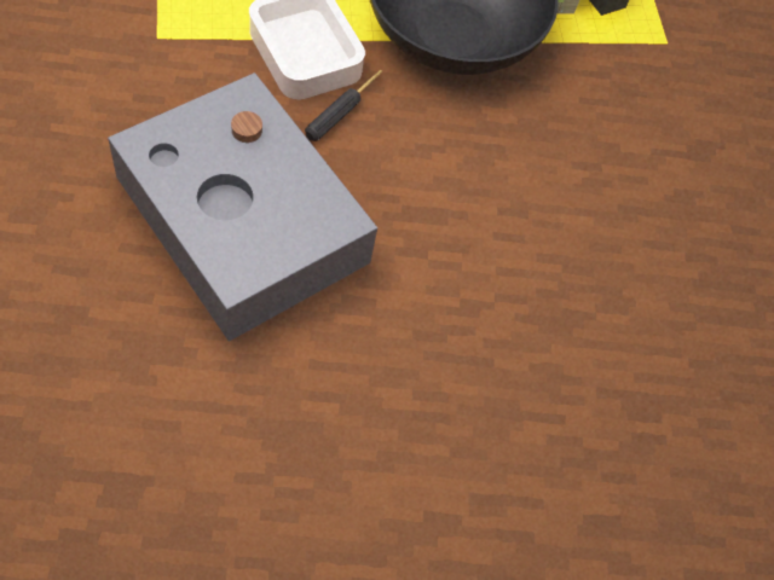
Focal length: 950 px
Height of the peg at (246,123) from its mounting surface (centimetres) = 1 centimeter
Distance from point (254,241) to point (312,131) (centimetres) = 16 centimeters
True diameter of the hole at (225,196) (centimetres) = 5 centimeters
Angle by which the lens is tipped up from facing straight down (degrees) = 30°
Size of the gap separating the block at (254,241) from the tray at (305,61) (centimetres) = 4 centimeters
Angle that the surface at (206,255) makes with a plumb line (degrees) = 90°
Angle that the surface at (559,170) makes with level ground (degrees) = 0°
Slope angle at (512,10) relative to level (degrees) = 36°
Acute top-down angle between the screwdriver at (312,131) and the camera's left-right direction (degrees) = 52°
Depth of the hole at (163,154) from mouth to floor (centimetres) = 1 centimeter
